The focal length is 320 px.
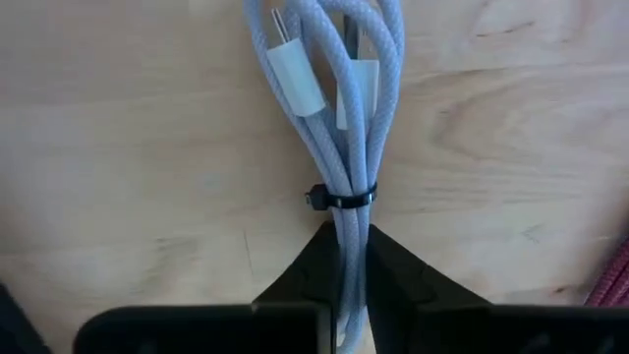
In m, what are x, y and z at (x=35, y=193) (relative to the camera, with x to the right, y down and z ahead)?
(-0.093, 0.004, 0.104)

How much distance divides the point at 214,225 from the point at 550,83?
121mm

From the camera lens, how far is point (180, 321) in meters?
0.036

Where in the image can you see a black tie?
[339, 197]

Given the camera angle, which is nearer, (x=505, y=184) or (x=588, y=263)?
(x=505, y=184)

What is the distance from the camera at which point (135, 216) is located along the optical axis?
11.2cm

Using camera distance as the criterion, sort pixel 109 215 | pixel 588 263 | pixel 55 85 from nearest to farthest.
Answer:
pixel 55 85
pixel 109 215
pixel 588 263

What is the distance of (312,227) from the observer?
120 mm

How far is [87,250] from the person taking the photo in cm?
11.7

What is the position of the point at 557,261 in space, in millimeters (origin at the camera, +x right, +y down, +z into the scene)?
(110, 37, 144)

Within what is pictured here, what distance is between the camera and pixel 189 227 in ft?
0.380

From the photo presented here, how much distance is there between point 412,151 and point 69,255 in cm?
13.0

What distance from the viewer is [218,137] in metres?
0.100

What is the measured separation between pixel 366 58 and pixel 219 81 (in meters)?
0.042

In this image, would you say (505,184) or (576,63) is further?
(505,184)

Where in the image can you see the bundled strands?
(349, 258)

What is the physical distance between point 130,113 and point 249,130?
1.38 inches

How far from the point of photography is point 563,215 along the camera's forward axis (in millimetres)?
129

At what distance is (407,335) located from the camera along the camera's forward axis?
6.0 centimetres
